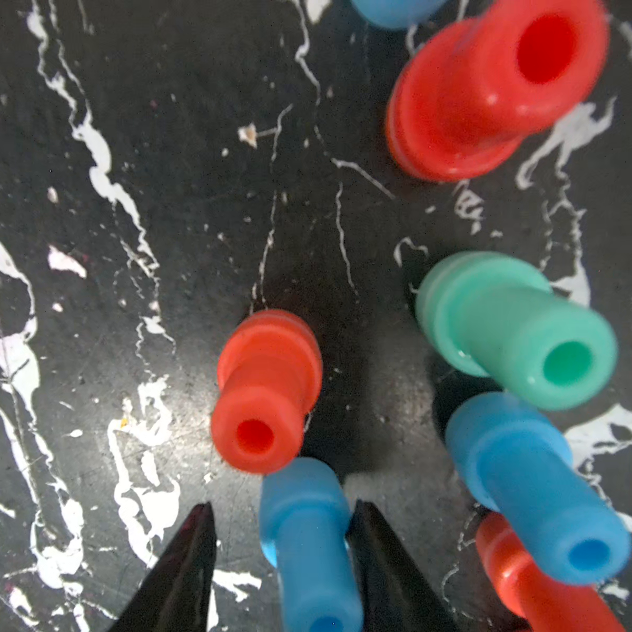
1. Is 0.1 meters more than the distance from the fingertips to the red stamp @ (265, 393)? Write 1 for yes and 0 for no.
1
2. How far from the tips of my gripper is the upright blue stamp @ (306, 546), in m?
0.016
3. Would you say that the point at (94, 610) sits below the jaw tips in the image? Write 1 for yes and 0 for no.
1
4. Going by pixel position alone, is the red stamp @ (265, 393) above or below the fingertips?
above
